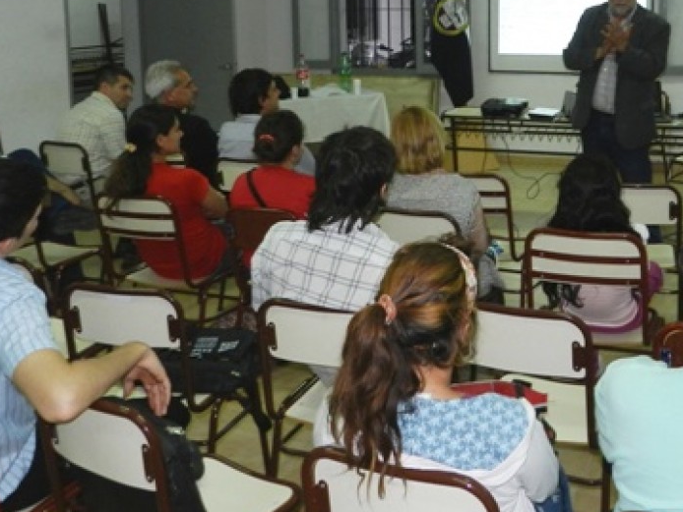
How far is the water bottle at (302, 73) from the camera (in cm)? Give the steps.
Endpoints: (302, 54), (303, 97)
True size ≈ 30.7 cm
Size in pixels = √((303 - 302)² + (97 - 54)²) = 43 px
Focal length ≈ 1080 px
Depth = focal length · true size / size in pixels = 1080 · 30.7 / 43 = 771.1 cm
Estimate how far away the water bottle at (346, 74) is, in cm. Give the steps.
Endpoints: (345, 52), (346, 91)
True size ≈ 28.9 cm
Size in pixels = √((346 - 345)² + (91 - 52)²) = 39 px
Depth = focal length · true size / size in pixels = 1080 · 28.9 / 39 = 800.3 cm
